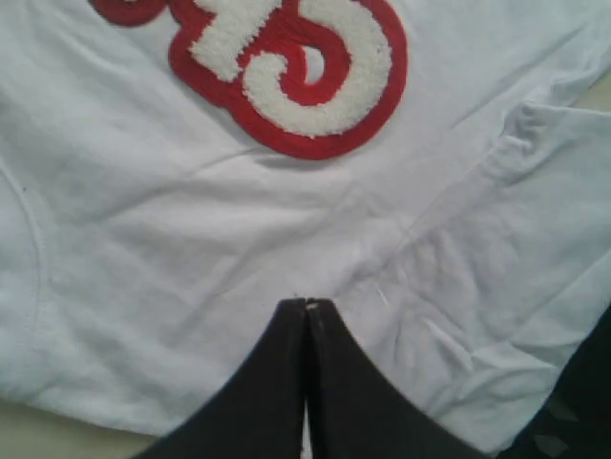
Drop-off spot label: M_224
Query: camera distance: the point at x=368, y=310 less than the point at x=325, y=356? (yes/no)
Result: No
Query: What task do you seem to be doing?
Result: I seem to be handling a white garment, perhaps to fold or straighten it.
Query: Work out how far the shirt at x=190, y=239 is from the camera's viewpoint.
Result: About 22 cm
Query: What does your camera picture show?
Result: It shows a wrinkled white garment with a red and white fuzzy design lying on a pale surface, with my dark gripper over its lower part.
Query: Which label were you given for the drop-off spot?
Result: The drop-off spot's label is M_224.
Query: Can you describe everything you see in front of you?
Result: A white piece of fabric, which looks like a shirt, is spread out with some wrinkles and folds. Fuzzy white lettering or shapes with a red border are at the top of the view. My dark gripper reaches in from the bottom, and bits of a pale tan surface show around the edges of the fabric.
Query: What is the distance between the camera and the point at x=368, y=37?
Result: About 22 cm
